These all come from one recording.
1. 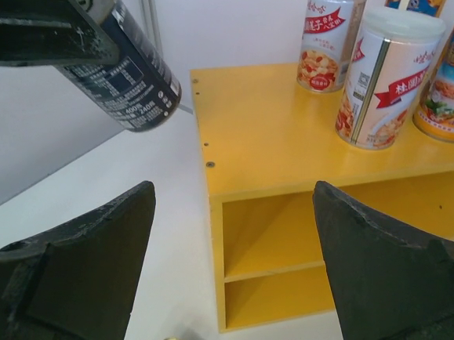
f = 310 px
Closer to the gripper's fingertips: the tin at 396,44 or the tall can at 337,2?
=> tin
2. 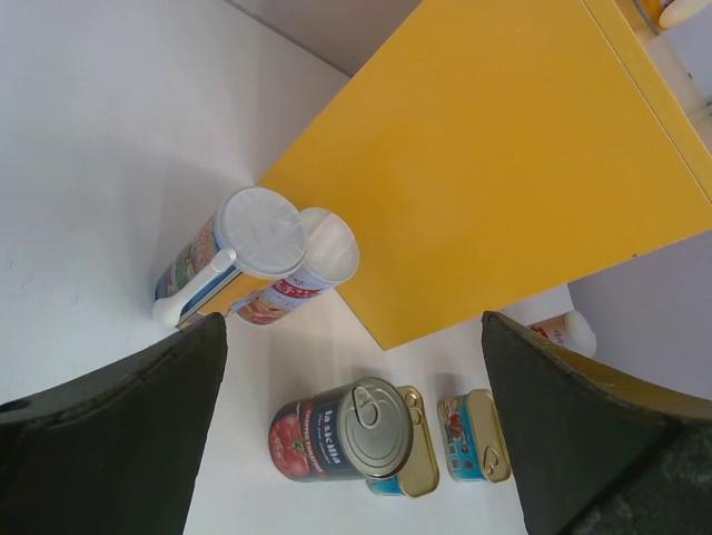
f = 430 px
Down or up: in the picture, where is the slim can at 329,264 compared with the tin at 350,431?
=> up
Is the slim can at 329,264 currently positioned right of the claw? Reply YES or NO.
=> NO.
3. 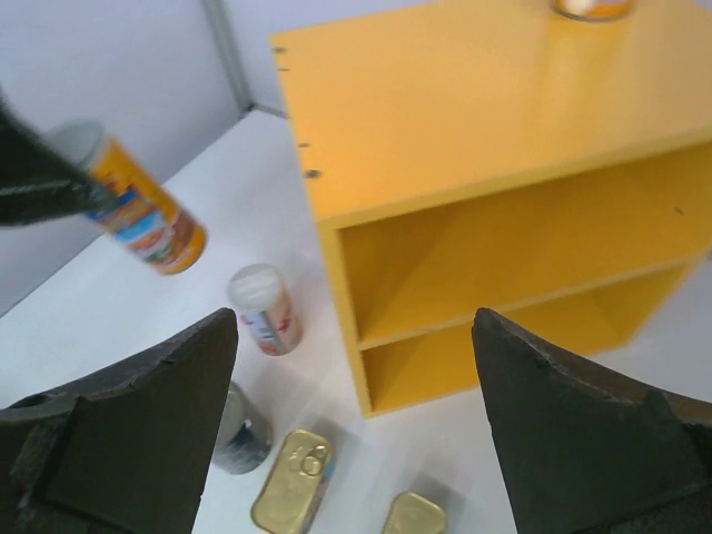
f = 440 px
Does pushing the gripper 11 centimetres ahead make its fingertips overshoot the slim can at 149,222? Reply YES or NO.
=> NO.
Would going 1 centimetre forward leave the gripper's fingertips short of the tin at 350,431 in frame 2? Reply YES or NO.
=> YES.
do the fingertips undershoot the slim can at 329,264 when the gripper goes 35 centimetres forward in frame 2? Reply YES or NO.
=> NO.
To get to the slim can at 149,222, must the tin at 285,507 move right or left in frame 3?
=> left
